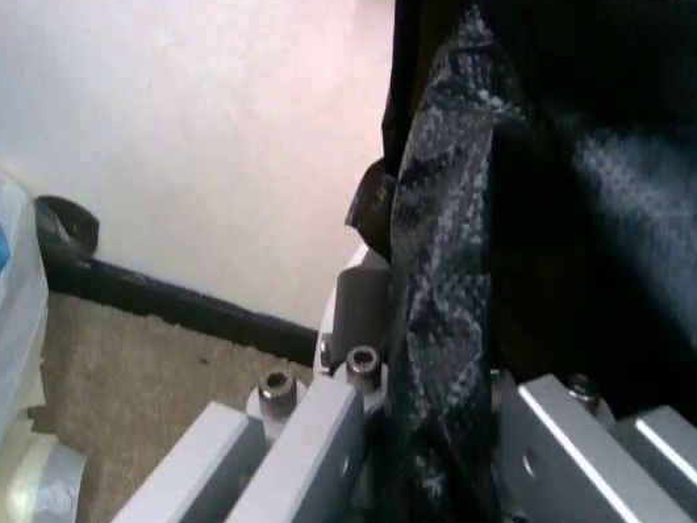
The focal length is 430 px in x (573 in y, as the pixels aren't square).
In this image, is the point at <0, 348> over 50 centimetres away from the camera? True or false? false
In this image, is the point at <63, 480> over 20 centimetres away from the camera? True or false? true
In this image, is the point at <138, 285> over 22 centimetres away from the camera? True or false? true
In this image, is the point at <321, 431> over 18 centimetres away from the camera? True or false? false
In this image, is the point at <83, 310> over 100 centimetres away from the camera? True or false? false
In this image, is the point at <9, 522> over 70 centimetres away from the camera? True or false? false
